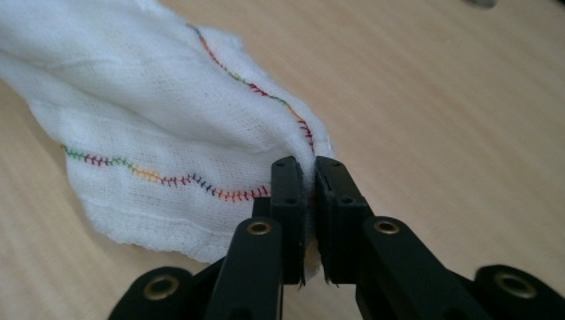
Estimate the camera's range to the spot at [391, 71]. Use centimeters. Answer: 20.8 cm
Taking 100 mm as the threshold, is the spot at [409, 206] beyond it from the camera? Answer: yes
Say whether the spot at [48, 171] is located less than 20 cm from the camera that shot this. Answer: yes
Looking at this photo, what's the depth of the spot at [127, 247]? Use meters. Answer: 0.107 m
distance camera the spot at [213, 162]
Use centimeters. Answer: 11.8 cm
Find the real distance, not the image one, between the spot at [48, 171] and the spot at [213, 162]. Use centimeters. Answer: 7.9 cm
